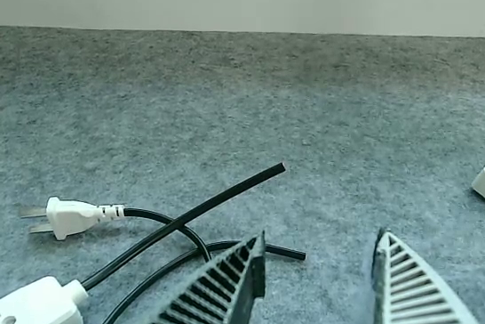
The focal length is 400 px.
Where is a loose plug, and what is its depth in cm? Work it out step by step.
Position in the image: (75, 216)
Edges: (70, 235), (74, 200)
Span in pixels = √((74 − 70)² + (235 − 200)²) = 35 px
Actual span ≈ 2.0 cm
Depth = focal length × actual span / span in pixels = 400 × 2.0 / 35 = 22.9 cm
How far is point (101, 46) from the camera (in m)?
0.392
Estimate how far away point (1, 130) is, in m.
0.297
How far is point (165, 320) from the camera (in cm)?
9.2
